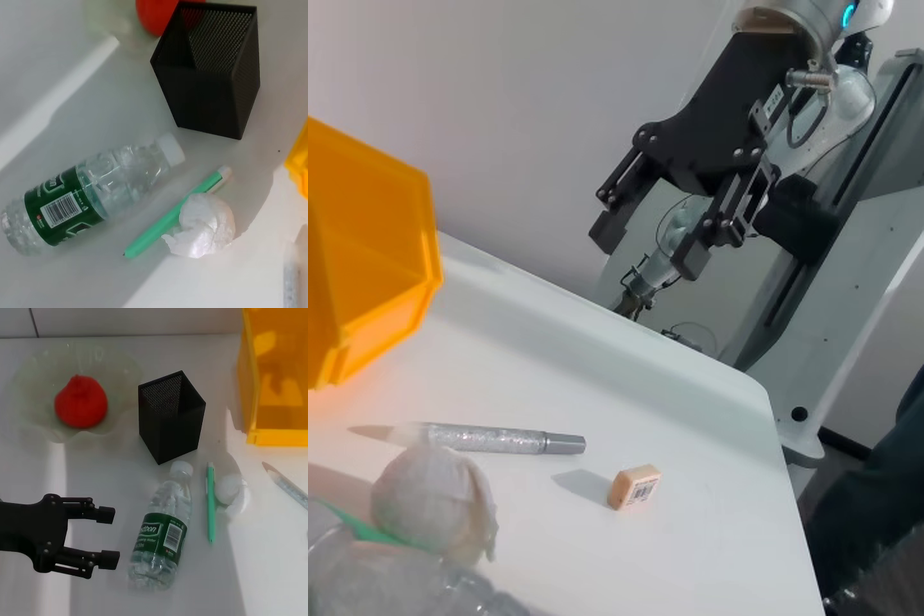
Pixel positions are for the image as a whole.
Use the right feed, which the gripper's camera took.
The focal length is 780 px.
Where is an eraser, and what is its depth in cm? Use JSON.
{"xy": [636, 485], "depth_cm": 46.3}
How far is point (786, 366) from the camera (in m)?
2.060
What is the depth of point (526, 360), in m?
0.606
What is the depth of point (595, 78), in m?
0.797
